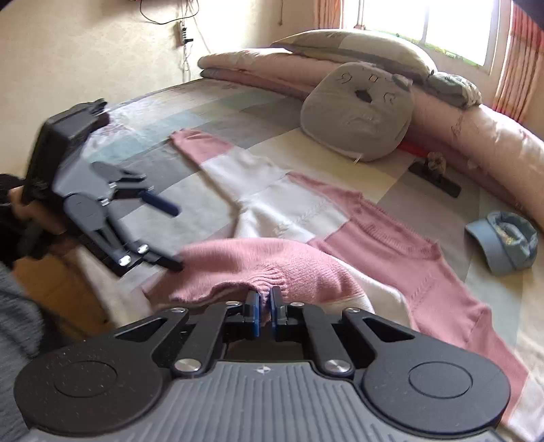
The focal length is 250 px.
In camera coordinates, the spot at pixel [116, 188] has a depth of 0.244 m.
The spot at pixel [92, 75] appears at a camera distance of 1.133 m.
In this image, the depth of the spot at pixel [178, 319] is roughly 0.081 m.
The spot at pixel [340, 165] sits 0.587 m from the camera.
